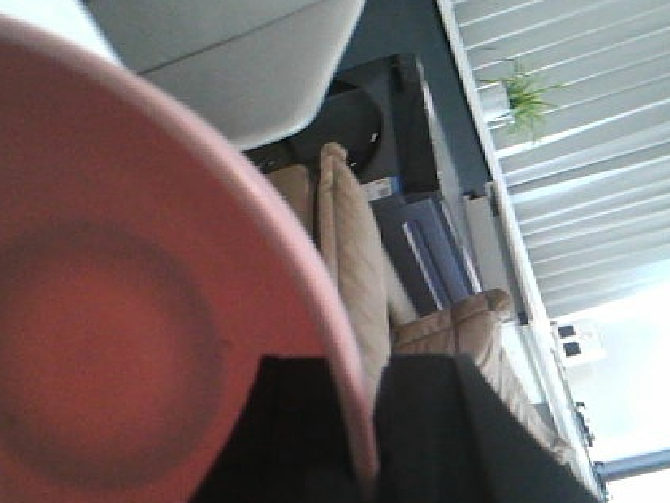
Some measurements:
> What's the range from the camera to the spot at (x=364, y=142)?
193.6 centimetres
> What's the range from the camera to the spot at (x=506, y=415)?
9.4 centimetres
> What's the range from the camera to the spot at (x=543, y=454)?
8.7 centimetres
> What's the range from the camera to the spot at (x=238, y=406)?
15.5 centimetres
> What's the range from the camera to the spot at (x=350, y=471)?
8.9 centimetres
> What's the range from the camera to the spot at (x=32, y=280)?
16.0 centimetres
